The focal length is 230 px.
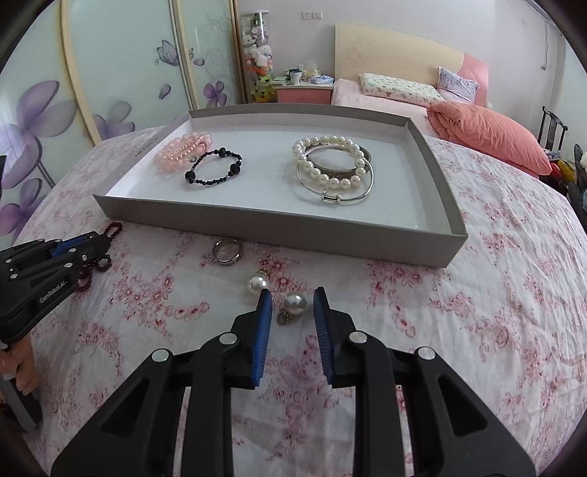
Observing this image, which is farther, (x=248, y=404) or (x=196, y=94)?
(x=196, y=94)

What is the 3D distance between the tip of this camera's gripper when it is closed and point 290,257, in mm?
31

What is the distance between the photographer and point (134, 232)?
6.81 inches

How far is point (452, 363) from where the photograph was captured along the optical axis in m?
0.093

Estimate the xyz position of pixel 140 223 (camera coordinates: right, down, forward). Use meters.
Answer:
(-0.144, -0.014, 0.179)

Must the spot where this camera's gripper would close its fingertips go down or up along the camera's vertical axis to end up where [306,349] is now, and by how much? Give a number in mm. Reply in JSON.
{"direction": "down", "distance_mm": 23}

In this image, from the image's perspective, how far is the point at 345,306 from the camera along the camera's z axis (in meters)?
0.125

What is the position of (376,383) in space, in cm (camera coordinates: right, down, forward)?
(2.4, 4.3, 5.3)

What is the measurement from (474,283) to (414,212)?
0.077 m

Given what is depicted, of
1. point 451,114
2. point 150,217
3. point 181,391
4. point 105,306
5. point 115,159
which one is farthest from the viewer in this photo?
point 451,114

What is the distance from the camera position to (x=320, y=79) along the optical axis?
152.1 centimetres

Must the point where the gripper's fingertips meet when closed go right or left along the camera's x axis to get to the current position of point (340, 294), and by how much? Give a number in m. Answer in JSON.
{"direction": "right", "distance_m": 0.027}

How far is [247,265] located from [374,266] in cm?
8.3

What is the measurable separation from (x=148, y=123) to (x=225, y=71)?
0.970 meters

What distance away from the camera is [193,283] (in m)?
0.138

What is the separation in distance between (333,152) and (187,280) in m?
0.188

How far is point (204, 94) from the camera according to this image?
1.306 meters

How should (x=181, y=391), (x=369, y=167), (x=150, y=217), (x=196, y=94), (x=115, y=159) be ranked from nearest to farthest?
(x=181, y=391), (x=150, y=217), (x=369, y=167), (x=115, y=159), (x=196, y=94)

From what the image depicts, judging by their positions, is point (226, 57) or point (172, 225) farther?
point (226, 57)

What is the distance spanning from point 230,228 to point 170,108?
1387 mm

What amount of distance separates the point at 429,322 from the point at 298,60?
2.196 meters

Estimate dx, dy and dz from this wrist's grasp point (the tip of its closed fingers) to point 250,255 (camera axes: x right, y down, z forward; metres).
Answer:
(-0.030, -0.025, 0.023)

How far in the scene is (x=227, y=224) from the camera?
0.145m

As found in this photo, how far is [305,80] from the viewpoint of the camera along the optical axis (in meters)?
1.548

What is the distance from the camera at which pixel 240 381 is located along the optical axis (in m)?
0.057

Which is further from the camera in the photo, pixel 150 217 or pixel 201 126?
pixel 201 126

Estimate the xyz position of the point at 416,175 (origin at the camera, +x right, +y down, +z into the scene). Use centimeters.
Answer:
(12.5, -6.3, 19.8)
